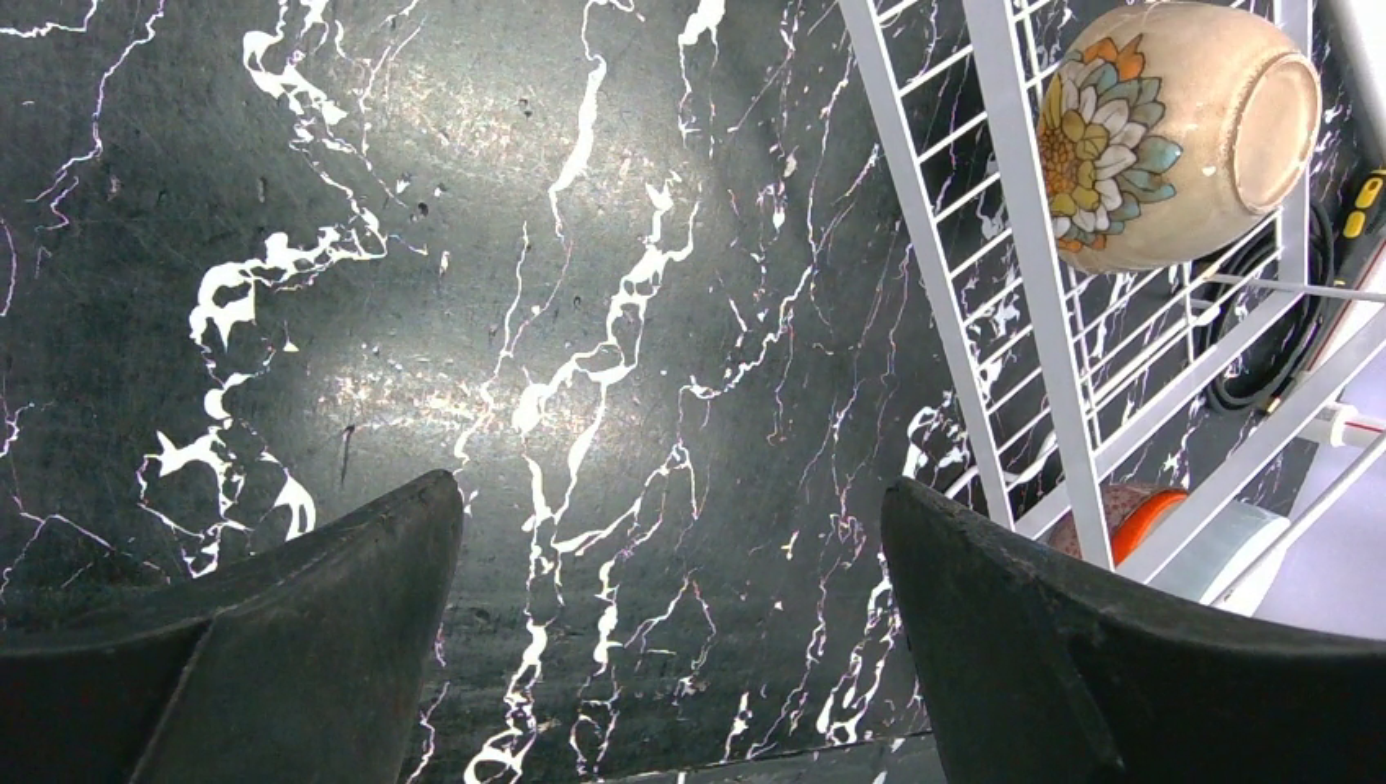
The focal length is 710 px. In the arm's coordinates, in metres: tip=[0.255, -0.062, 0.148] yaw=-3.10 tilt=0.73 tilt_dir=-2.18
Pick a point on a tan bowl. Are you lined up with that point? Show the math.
Tan bowl: pixel (1175, 131)
Going straight down, the gripper lands at: (498, 347)
Error right in the image ~ 0.230 m
Error up in the image ~ 0.077 m
Image right, in the arm's axes = (cos(yaw), sin(yaw)) = (cos(-3.10), sin(-3.10)) = (-0.999, -0.042)
Image up, in the arm's axes = (-sin(yaw), cos(yaw)) = (0.042, -0.999)
Move = error right * image right + error up * image up = 0.230 * (-0.999, -0.042) + 0.077 * (0.042, -0.999) = (-0.227, -0.087) m
Target = tip + move = (0.255, -0.062) + (-0.227, -0.087) = (0.028, -0.149) m
Length of the move = sqrt((-0.227)**2 + (-0.087)**2) = 0.243 m
Lined up (within 0.02 m)? 0.243 >= 0.02, so no
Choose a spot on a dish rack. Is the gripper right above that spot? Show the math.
Dish rack: pixel (1084, 425)
Going straight down, the gripper lands at: (498, 347)
Error right in the image ~ 0.185 m
Error up in the image ~ -0.027 m
Image right, in the arm's axes = (cos(yaw), sin(yaw)) = (cos(-3.10), sin(-3.10)) = (-0.999, -0.042)
Image up, in the arm's axes = (-sin(yaw), cos(yaw)) = (0.042, -0.999)
Move = error right * image right + error up * image up = 0.185 * (-0.999, -0.042) + (-0.027) * (0.042, -0.999) = (-0.186, 0.019) m
Target = tip + move = (0.255, -0.062) + (-0.186, 0.019) = (0.069, -0.043) m
Length of the move = sqrt((-0.186)**2 + 0.019**2) = 0.187 m
Lined up (within 0.02 m)? 0.187 >= 0.02, so no
